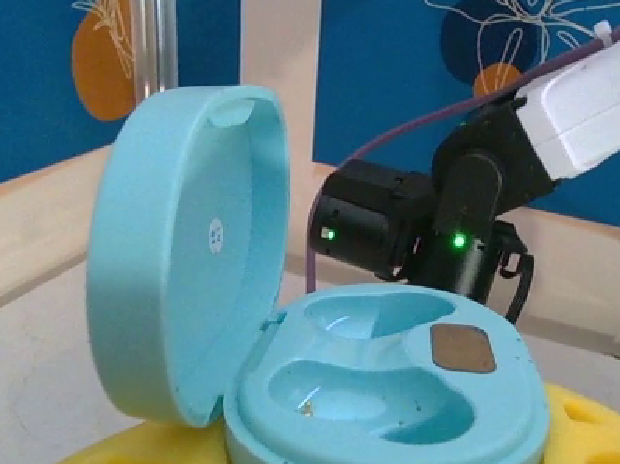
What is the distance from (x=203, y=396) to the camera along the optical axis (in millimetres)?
82

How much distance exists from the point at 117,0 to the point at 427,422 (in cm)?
81.7

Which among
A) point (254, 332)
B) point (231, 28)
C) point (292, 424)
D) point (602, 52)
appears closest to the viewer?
point (292, 424)

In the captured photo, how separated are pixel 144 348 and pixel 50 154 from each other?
2.440 feet

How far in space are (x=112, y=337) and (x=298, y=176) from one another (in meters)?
0.769

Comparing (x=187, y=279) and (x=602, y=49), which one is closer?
(x=187, y=279)

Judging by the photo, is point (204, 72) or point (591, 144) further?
point (204, 72)

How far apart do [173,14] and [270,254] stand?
0.790 m

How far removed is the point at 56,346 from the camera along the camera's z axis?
25.52 inches

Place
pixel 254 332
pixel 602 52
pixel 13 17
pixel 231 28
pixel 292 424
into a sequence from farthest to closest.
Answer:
pixel 231 28 > pixel 13 17 > pixel 602 52 > pixel 254 332 > pixel 292 424

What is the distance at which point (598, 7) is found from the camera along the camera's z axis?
0.598m

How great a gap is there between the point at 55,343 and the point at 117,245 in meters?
0.639

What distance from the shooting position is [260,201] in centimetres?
10.9

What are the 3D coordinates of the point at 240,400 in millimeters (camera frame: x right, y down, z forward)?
(-8, 21, 79)

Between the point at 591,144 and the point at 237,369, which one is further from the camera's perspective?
the point at 591,144

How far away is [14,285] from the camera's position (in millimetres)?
749

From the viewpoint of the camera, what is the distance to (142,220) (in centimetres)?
6.8

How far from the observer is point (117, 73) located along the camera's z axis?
818 mm

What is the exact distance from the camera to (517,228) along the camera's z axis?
2.367 ft

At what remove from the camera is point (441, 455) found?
66 millimetres

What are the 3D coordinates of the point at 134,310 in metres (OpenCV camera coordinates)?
(-0.019, 0.008, 0.069)

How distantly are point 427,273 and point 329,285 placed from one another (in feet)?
1.295

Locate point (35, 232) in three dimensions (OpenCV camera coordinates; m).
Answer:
(-0.321, 0.000, 0.759)
